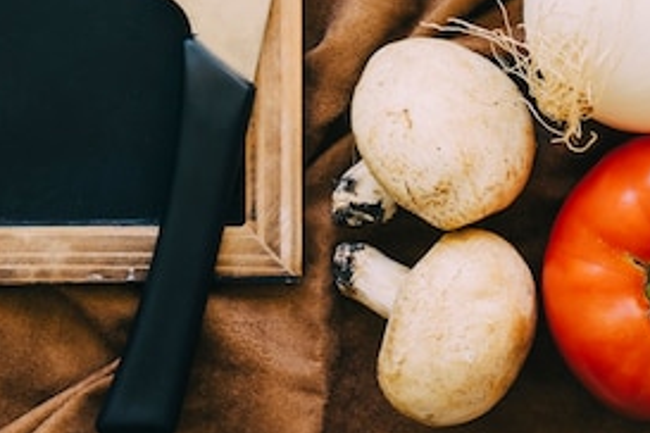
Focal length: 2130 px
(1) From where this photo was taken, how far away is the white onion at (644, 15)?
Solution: 58.2 centimetres.
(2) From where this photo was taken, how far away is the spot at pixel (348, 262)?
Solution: 61.4 centimetres.
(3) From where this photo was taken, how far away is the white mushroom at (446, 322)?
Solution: 58.0 centimetres.
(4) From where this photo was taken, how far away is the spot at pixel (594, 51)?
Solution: 58.5 centimetres.
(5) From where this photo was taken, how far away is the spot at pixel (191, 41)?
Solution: 60.9 centimetres.
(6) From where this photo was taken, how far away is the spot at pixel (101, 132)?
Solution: 61.9 centimetres.
